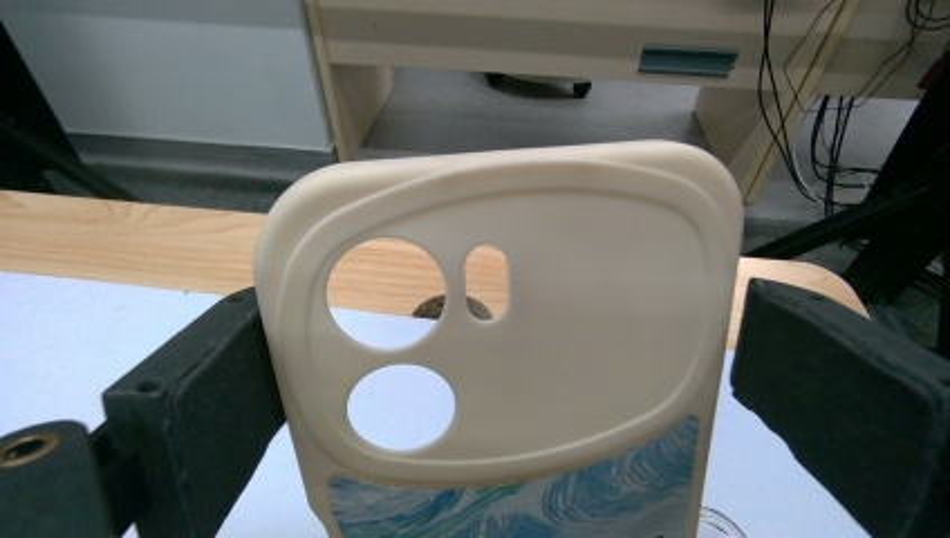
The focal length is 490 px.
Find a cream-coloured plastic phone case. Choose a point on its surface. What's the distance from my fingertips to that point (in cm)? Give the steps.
Where the fingertips would meet: pixel (512, 296), depth ≈ 11.2 cm
Cream-coloured plastic phone case: pixel (565, 456), depth ≈ 9.2 cm
Forward = object depth − fingertip depth = 9.2 − 11.2 = -2.0 cm
Right of the fingertips ≈ 0.9 cm
Down from the fingertips ≈ 2.9 cm
Distance = √(forward² + right² + down²) = √((-2.0)² + 0.9² + 2.9²) = 3.6 cm
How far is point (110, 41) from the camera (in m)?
1.259
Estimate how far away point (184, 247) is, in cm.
33.0
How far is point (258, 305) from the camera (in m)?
0.077
